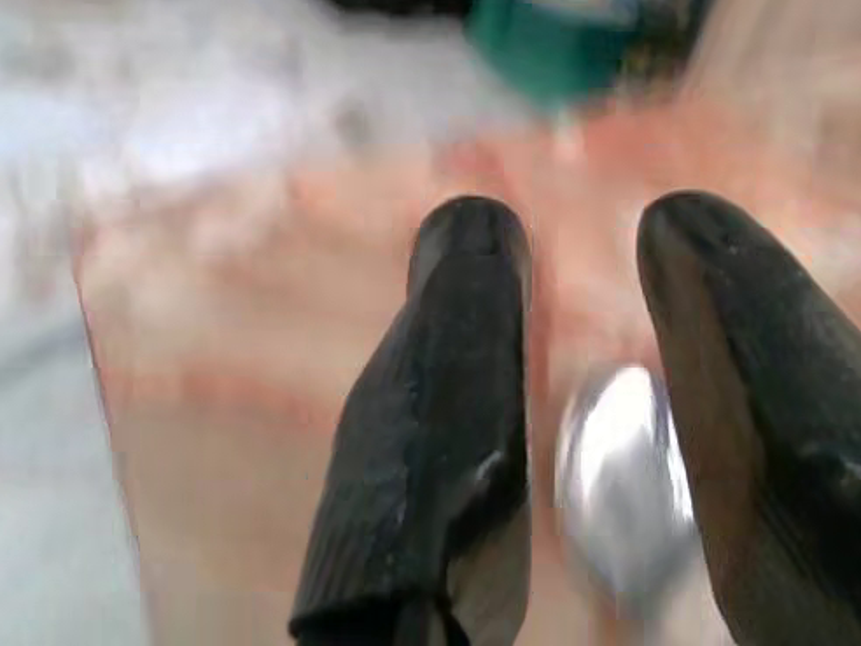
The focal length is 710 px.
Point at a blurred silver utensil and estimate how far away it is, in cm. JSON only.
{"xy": [625, 489], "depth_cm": 19.3}
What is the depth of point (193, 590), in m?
0.158
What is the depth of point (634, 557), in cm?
18.2
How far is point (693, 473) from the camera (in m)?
0.081
